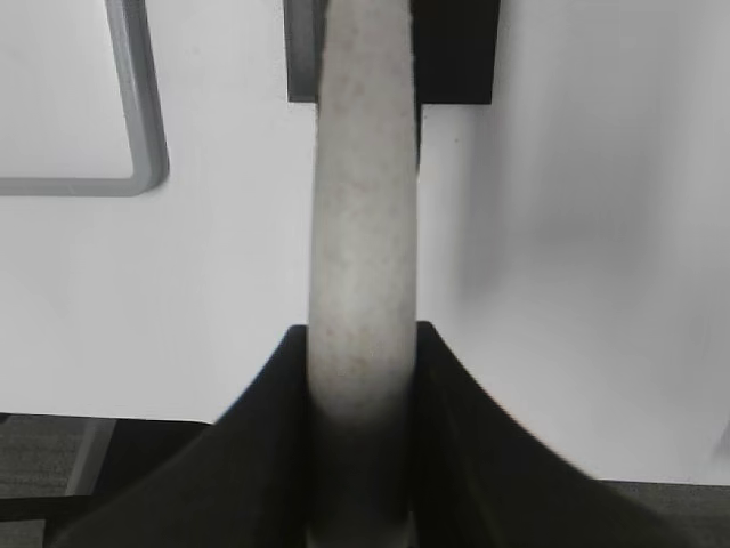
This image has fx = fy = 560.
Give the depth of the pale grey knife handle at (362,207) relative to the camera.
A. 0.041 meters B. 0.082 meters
B
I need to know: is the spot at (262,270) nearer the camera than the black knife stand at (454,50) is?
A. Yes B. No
B
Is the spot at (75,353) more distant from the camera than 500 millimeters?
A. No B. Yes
A
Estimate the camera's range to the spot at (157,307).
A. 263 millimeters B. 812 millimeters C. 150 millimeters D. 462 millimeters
A
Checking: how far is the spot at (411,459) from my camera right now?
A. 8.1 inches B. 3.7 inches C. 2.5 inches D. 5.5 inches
B
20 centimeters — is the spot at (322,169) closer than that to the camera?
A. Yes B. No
A
